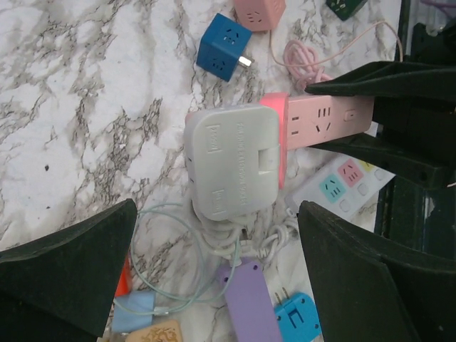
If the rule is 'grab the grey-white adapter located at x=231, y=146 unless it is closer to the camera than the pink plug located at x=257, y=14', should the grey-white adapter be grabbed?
no
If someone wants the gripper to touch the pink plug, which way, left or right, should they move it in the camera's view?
right
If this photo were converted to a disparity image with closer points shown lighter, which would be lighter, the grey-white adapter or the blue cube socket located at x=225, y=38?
the grey-white adapter
